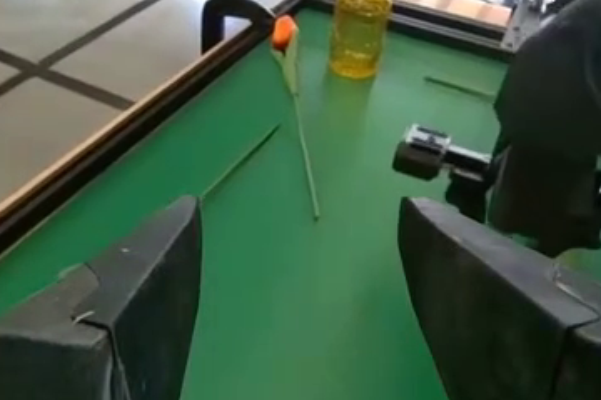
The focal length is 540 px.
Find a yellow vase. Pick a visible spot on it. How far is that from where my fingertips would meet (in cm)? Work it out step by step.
Where the fingertips would meet: at (301, 223), depth ≈ 11.0 cm
Yellow vase: at (363, 0), depth ≈ 60.7 cm
Forward = object depth - fingertip depth = 60.7 - 11.0 = 49.7 cm
Right of the fingertips ≈ 11.6 cm
Down from the fingertips ≈ -16.3 cm
Distance = √(forward² + right² + down²) = √(49.7² + 11.6² + (-16.3)²) = 53.6 cm
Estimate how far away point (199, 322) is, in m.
0.387
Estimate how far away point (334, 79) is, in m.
0.652
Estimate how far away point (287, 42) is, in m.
0.675
